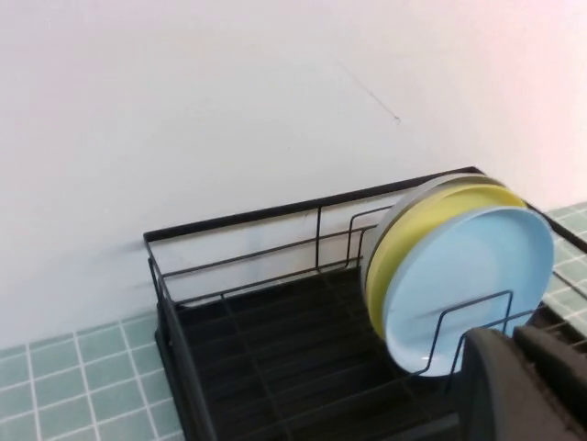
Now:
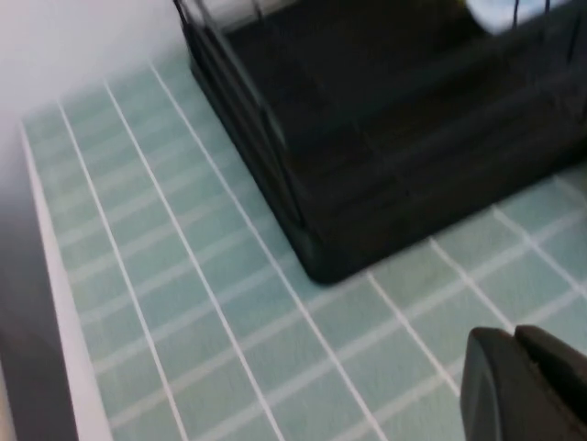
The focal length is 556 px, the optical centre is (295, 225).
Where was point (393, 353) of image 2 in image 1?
out of view
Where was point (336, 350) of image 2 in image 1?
out of view
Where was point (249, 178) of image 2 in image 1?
out of view
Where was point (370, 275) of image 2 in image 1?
out of view
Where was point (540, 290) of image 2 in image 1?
out of view
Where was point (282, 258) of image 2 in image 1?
out of view
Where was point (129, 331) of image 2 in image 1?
out of view
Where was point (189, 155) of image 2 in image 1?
[138, 431]
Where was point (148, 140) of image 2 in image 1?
[102, 406]
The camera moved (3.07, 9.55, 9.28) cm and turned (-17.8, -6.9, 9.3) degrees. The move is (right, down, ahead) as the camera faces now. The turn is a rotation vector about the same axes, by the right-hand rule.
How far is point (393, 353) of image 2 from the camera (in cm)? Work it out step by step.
In image 1: out of view, so can't triangulate
Estimated depth ≈ 33.0 cm
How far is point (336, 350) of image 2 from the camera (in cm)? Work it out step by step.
In image 1: out of view, so can't triangulate
Estimated depth ≈ 33.8 cm
